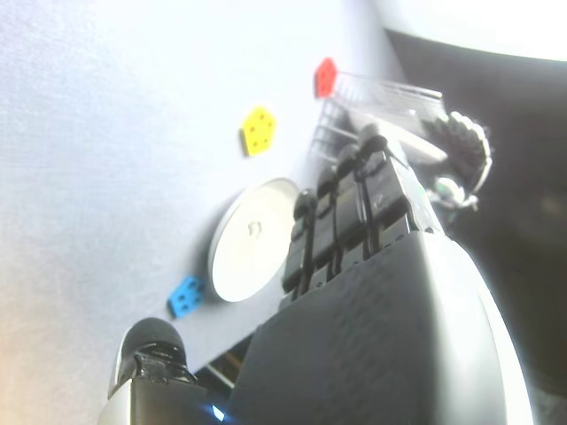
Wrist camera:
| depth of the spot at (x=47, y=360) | 23 centimetres |
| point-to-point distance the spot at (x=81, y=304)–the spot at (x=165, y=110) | 18 centimetres |
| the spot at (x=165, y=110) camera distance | 25 centimetres |
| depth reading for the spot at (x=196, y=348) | 40 centimetres |
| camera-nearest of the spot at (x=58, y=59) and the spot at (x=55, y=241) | the spot at (x=58, y=59) |
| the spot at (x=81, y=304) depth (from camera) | 24 centimetres |
